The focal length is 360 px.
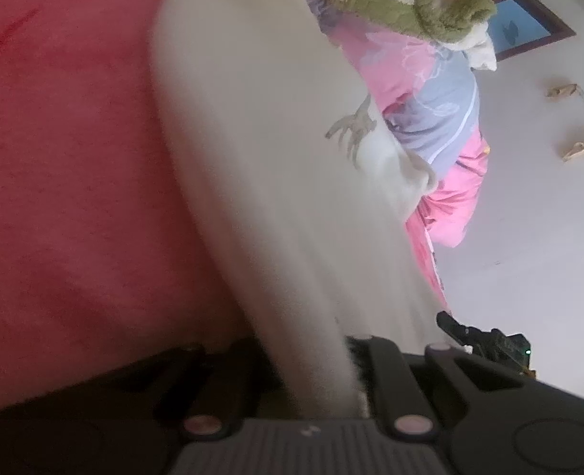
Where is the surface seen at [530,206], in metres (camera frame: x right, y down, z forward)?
(1.166, -0.156, 1.469)

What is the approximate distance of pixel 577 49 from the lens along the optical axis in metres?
1.517

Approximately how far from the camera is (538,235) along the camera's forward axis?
55.67 inches

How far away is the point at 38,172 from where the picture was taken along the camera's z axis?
0.233 ft

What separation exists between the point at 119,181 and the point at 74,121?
2.3 centimetres

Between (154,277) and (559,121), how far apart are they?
2161 millimetres

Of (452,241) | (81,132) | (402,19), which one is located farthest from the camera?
(452,241)

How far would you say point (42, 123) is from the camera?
74 millimetres

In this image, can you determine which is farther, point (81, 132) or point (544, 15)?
point (544, 15)

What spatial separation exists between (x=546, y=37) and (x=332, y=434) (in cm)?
271.9

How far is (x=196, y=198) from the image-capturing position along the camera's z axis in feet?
0.369

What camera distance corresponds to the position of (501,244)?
1499mm

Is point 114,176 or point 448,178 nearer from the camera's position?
point 114,176

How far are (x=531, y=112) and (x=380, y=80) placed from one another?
159.0 cm

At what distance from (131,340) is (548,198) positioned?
1.890m

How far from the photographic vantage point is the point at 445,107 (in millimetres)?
646

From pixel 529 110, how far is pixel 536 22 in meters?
0.960

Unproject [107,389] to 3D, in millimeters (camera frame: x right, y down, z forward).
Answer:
(-41, 34, 67)

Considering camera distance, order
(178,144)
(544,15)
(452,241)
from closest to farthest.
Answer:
1. (178,144)
2. (452,241)
3. (544,15)

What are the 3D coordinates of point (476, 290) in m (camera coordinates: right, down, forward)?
(0.862, 0.246, 1.502)

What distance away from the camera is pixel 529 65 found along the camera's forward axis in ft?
5.494

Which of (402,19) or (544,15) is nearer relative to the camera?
(402,19)

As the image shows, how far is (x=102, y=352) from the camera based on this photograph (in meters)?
0.073
